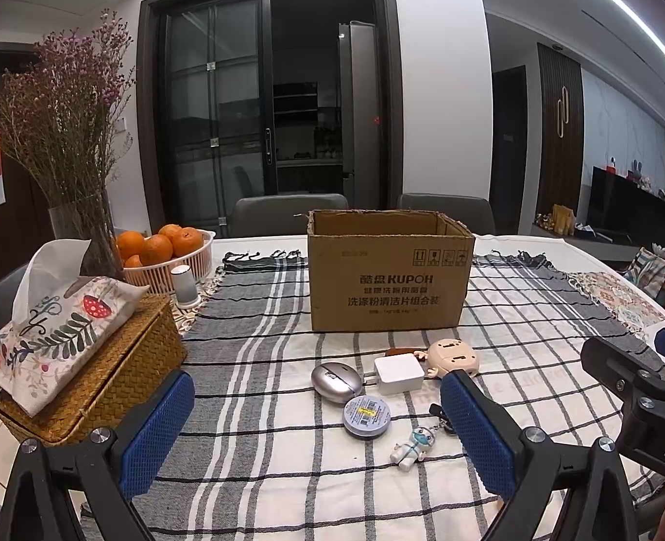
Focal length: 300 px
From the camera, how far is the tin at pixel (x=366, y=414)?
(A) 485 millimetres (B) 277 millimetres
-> (B)
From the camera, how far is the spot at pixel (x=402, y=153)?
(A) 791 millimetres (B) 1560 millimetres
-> (B)
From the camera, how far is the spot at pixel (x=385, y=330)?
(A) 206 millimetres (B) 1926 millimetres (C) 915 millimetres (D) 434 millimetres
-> (D)
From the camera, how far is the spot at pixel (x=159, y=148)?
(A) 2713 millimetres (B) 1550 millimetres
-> (B)
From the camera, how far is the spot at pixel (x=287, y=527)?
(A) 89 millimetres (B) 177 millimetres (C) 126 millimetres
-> (B)
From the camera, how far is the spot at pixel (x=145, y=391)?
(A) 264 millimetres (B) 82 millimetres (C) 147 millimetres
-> (A)
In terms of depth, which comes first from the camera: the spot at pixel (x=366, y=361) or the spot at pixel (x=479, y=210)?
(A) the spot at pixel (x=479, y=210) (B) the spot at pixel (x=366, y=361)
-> (B)
